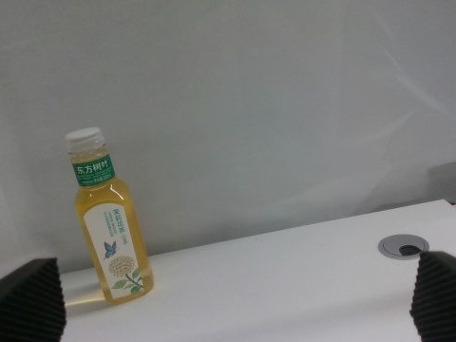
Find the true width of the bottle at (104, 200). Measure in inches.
2.4 in
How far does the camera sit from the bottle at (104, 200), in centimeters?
48.4 cm
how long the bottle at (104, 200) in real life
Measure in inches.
8.4 in
